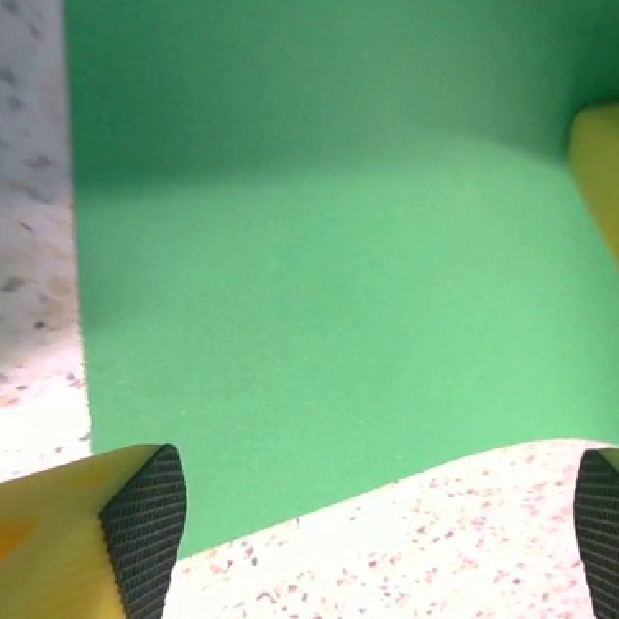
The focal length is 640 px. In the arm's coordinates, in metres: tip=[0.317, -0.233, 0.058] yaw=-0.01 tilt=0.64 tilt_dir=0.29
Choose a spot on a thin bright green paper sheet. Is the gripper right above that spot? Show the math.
Thin bright green paper sheet: at (353, 286)
Going straight down, the gripper lands at: (241, 352)
Gap right in the picture ≈ 0.027 m
Gap up in the picture ≈ 0.009 m
Picture right, in the arm's axes = (cos(yaw), sin(yaw)) = (cos(-0.01), sin(-0.01)) = (1.000, -0.010)
Picture up, in the arm's axes = (-sin(yaw), cos(yaw)) = (0.010, 1.000)
Move = gap right × picture right + gap up × picture up = 0.027 × (1.000, -0.010) + 0.009 × (0.010, 1.000) = (0.027, 0.009) m
Target = tip + move = (0.317, -0.233) + (0.027, 0.009) = (0.344, -0.224) m
Length of the move = √(0.027² + 0.009²) = 0.028 m
Lined up (within 0.02 m)? 0.028 ≥ 0.02, so no
